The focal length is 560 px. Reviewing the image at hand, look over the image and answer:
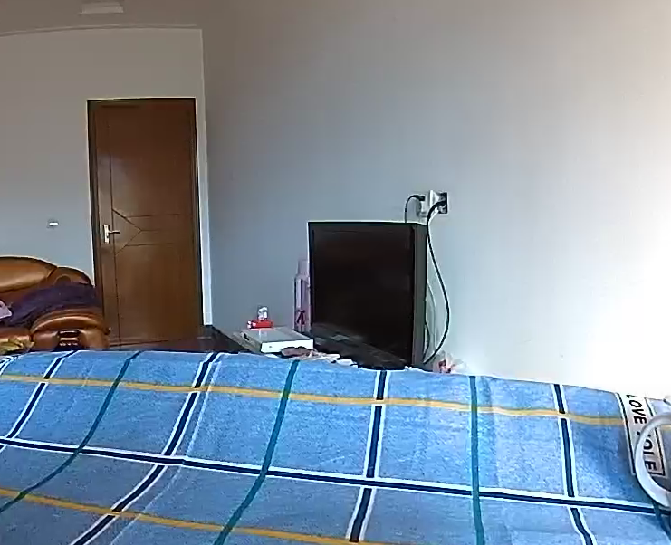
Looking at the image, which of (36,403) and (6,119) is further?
(6,119)

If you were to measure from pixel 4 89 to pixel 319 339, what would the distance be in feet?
11.154

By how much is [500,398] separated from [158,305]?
435.0 centimetres

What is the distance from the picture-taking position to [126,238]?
14.215 feet

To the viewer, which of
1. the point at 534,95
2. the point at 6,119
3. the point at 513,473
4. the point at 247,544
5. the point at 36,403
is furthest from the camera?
the point at 6,119

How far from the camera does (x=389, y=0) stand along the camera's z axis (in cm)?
199.2

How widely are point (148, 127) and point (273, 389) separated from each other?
172.57 inches

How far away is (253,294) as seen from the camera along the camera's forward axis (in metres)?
3.632

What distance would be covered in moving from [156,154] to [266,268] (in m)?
1.762

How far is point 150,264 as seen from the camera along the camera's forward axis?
14.566 ft

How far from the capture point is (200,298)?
466.4cm

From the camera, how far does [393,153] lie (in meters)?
2.077

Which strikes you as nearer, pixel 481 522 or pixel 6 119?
pixel 481 522

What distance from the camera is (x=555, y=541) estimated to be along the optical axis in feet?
0.999

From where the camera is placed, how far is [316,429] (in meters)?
0.421

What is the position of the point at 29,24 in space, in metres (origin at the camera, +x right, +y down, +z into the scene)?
(-2.201, -2.162, 3.682)

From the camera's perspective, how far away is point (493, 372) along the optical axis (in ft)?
5.255

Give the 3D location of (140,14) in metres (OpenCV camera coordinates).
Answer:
(-1.378, -2.186, 3.993)

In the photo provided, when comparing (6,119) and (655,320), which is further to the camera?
(6,119)

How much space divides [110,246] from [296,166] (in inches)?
83.89

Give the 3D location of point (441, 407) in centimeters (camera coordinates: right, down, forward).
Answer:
(8.7, 10.3, 43.4)

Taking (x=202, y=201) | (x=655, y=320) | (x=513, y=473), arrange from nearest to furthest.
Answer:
(x=513, y=473) < (x=655, y=320) < (x=202, y=201)

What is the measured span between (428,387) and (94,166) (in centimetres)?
433.1
